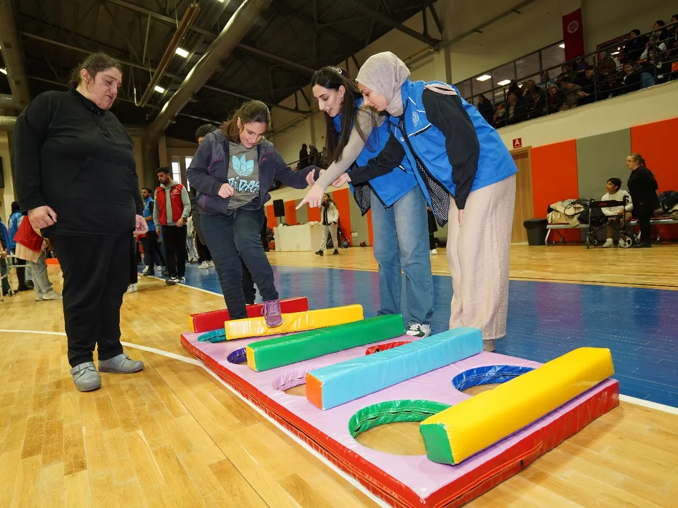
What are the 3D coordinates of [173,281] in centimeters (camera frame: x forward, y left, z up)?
(632, 250, -42)

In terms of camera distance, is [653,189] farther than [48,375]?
Yes

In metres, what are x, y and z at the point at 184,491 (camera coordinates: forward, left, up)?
(1.07, 0.39, -0.61)

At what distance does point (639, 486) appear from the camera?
998 mm

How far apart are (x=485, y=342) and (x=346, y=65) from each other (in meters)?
14.2

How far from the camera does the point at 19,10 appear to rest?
465 inches

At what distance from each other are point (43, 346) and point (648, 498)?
331cm

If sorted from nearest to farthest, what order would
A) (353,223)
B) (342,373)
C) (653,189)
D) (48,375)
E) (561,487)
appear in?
(561,487), (342,373), (48,375), (653,189), (353,223)

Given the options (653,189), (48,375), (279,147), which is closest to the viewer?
(48,375)

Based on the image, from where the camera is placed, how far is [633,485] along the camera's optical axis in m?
1.00

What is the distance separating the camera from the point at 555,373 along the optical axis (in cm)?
127

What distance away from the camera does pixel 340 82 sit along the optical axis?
217 centimetres

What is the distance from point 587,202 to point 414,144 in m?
7.67

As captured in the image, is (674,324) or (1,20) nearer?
(674,324)

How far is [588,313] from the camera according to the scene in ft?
8.72

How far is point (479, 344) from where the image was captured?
71.0 inches

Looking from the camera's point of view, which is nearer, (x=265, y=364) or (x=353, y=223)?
(x=265, y=364)

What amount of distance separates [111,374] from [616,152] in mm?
9362

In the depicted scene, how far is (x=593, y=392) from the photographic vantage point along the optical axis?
52.5 inches

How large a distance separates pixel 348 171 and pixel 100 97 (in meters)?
1.28

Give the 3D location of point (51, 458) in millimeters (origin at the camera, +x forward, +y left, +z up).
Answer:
(1274, 891, -632)

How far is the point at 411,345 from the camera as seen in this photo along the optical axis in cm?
167

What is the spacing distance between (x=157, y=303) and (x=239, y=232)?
2457 mm
